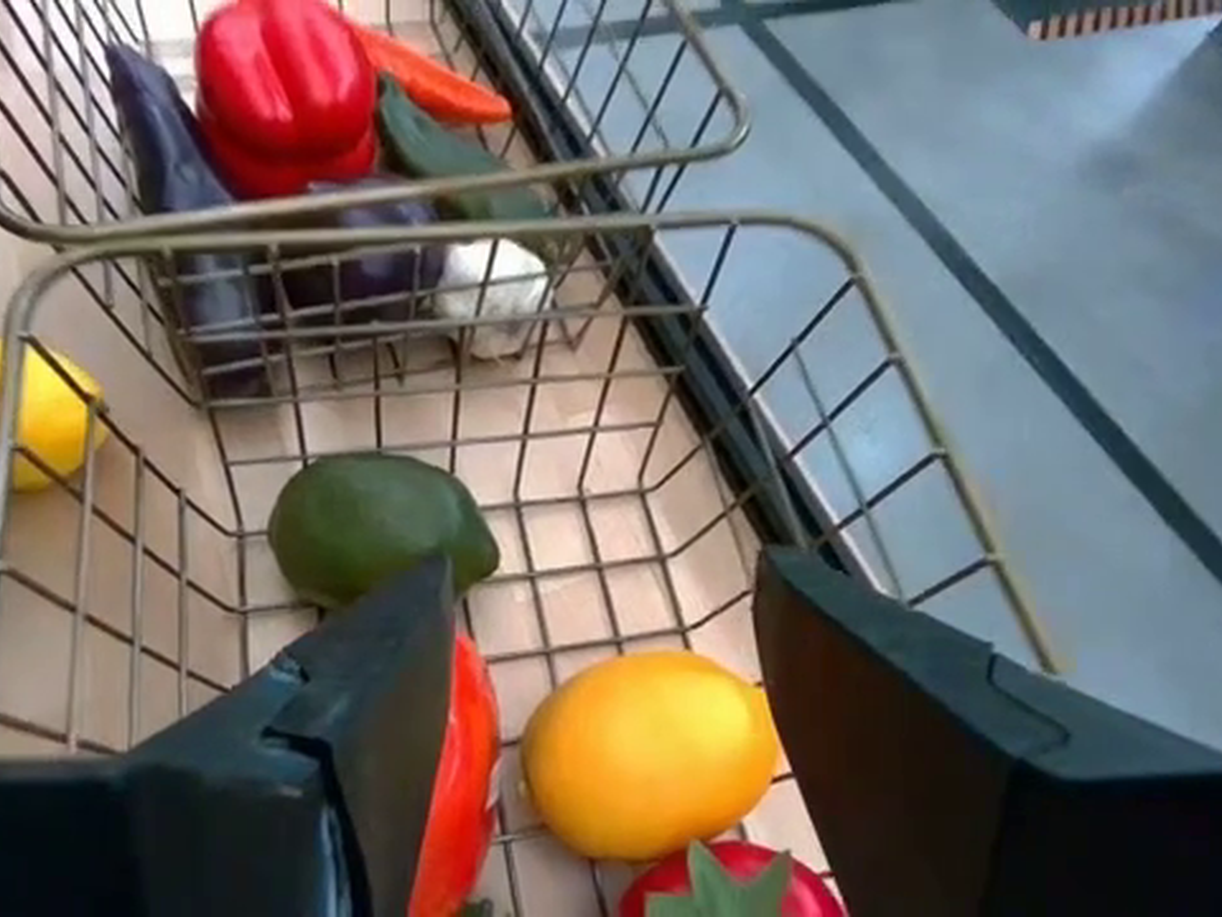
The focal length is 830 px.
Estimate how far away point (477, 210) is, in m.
0.35
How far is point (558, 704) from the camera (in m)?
0.25
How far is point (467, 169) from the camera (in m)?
0.37
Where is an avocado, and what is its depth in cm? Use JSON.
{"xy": [372, 510], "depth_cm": 25.9}
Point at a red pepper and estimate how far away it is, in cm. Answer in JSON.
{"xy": [281, 62], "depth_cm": 33.5}
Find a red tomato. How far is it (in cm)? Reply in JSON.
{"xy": [747, 857], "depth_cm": 22.0}
